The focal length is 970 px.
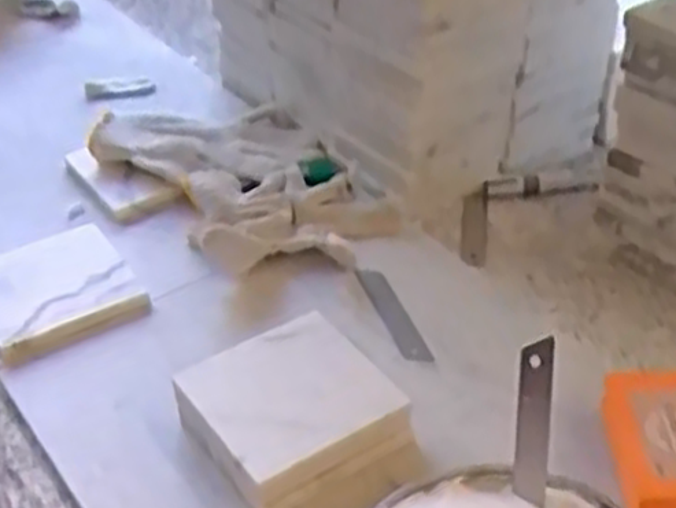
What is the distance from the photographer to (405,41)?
69.0 cm

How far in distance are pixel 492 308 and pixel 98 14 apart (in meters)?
0.660

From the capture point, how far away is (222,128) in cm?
83.5

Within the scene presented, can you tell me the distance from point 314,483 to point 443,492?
0.278 ft

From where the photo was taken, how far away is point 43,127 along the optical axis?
947 mm

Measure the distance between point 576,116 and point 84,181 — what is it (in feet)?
1.334

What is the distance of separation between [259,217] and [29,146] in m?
0.349

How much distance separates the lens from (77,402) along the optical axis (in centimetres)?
59.6

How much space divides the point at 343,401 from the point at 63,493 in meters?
0.168

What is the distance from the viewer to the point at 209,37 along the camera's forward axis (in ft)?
3.394

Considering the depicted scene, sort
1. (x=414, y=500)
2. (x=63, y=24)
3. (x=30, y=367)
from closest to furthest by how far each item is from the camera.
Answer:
1. (x=414, y=500)
2. (x=30, y=367)
3. (x=63, y=24)

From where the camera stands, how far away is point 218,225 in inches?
26.97

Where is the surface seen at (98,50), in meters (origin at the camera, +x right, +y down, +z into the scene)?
(-0.243, -0.206, 1.014)

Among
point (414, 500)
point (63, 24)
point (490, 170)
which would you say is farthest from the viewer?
point (63, 24)

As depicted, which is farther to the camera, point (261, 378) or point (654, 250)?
point (654, 250)

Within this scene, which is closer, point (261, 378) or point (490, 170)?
point (261, 378)

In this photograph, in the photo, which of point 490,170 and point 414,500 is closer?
point 414,500

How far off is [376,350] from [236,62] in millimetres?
418

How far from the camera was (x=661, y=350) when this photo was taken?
62.4cm

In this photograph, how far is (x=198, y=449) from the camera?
0.569m

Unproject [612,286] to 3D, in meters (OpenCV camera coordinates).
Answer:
(0.195, 0.023, 0.679)

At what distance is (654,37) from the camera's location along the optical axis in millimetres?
600

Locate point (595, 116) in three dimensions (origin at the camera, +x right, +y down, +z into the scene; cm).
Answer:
(21.9, -11.7, 81.8)
